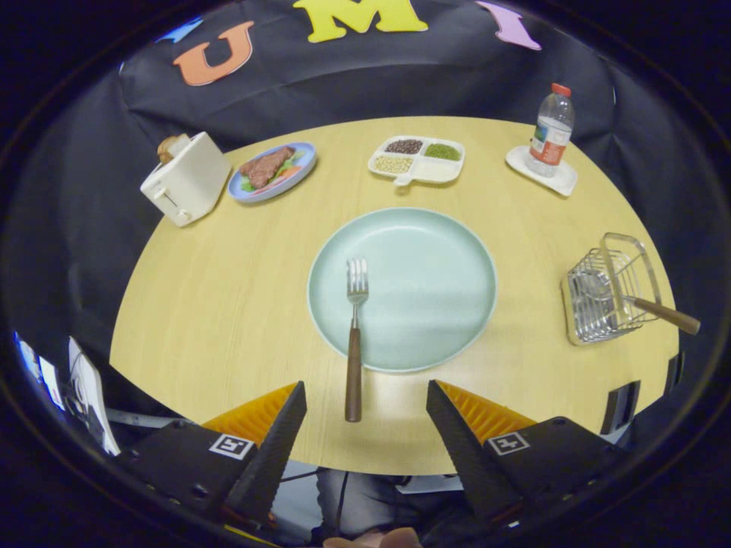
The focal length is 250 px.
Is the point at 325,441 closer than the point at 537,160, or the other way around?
the point at 325,441

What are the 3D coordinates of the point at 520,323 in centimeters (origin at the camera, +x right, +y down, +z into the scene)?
(16.5, 5.9, 22.0)

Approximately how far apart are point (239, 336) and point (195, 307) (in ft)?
0.398

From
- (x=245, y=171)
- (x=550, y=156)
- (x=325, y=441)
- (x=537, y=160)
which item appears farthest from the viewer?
(x=245, y=171)

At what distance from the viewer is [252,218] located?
402 mm

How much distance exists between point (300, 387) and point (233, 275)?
27.2cm

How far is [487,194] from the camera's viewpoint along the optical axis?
329 millimetres

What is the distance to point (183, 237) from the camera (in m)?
0.434

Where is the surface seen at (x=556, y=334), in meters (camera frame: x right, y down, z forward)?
(0.209, 0.075, 0.200)

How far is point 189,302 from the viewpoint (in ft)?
1.080

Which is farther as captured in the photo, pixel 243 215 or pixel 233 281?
pixel 243 215

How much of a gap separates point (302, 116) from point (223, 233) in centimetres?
56.3

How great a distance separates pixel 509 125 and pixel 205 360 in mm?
913

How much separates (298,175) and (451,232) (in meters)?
0.293

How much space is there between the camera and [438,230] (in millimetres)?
287

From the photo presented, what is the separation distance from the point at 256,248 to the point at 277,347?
0.185 metres

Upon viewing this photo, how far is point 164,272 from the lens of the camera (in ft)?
1.287

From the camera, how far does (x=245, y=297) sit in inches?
12.17

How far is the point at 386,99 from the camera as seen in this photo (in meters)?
0.572

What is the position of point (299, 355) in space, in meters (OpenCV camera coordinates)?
(-0.073, 0.103, 0.250)

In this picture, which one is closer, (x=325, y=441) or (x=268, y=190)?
(x=325, y=441)

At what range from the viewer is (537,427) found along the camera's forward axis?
2.37 inches

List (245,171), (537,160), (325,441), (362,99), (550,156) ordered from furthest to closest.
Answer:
(362,99) > (245,171) > (537,160) > (550,156) > (325,441)
